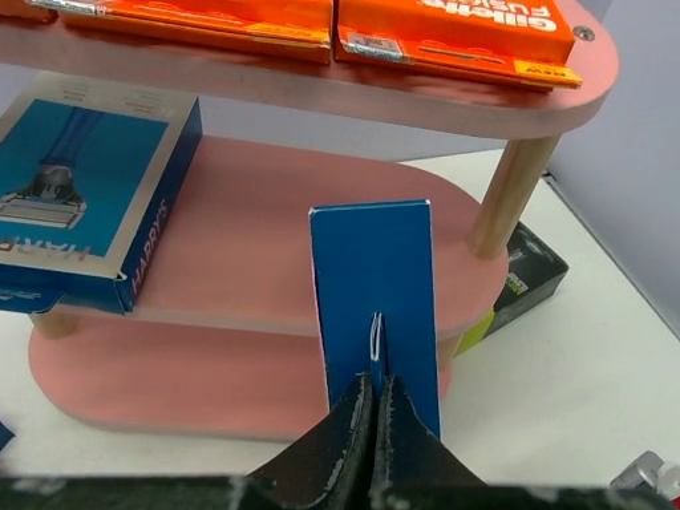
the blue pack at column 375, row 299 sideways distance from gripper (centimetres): left: 0.3
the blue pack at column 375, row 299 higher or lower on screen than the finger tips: higher
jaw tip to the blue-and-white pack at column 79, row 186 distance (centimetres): 28.1
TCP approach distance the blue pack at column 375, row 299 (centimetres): 2.5
